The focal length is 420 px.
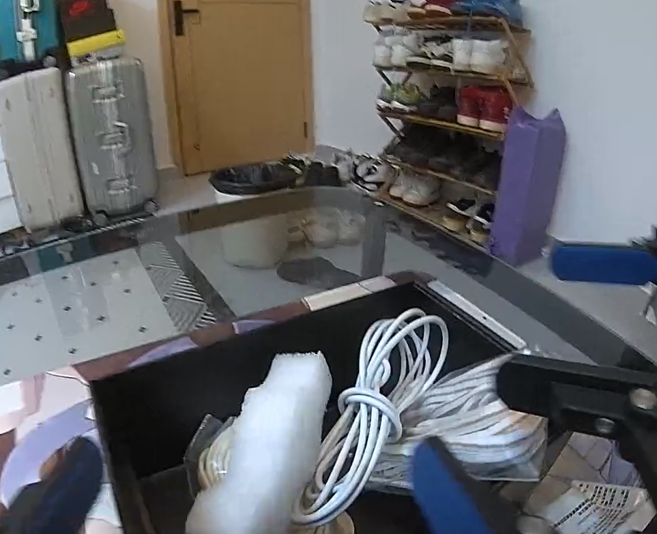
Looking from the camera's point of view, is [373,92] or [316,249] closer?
[316,249]

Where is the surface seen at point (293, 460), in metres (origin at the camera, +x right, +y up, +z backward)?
(-0.012, -0.070, -0.141)

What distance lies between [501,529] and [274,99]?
2.676 m

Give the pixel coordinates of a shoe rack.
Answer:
(452, 97)

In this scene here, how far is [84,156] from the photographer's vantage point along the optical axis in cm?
154.0

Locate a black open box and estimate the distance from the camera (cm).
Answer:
(152,417), 16.7 cm

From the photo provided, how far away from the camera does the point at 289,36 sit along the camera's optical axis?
2.341 meters

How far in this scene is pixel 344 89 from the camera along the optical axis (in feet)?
7.811

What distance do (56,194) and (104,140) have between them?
0.317m

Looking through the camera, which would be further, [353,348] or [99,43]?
[99,43]

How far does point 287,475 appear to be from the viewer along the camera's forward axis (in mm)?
136

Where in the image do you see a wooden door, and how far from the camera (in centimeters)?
(241, 8), 209.1 centimeters

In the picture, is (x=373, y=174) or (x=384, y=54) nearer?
(x=384, y=54)

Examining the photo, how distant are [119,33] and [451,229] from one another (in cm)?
166.8

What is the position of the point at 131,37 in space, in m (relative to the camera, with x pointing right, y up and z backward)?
(-0.974, 1.272, -1.823)

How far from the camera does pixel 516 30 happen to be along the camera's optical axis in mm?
1278

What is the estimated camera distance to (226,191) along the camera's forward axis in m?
1.189

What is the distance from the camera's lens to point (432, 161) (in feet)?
5.606

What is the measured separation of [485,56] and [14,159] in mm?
1864

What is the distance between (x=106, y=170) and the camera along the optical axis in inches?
63.20
